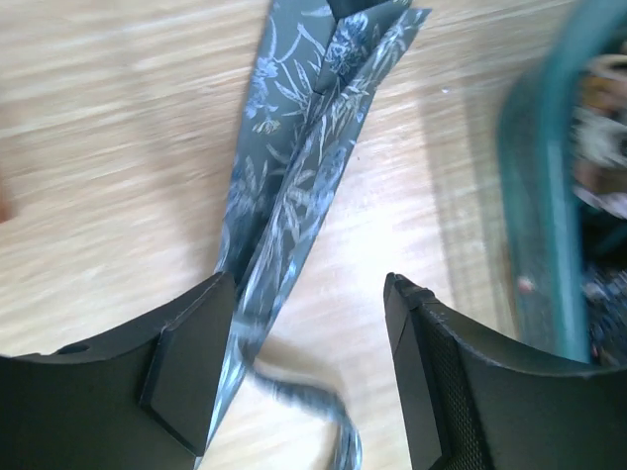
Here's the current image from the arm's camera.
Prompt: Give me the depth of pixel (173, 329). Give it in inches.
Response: 3.4 inches

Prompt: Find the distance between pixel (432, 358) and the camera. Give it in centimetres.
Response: 9.6 centimetres

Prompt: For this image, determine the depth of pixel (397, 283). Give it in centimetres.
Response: 13.5 centimetres

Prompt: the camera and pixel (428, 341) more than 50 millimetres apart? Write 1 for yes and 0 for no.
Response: 1

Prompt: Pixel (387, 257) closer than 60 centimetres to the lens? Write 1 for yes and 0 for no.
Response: 1

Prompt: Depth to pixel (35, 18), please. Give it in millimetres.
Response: 204 millimetres

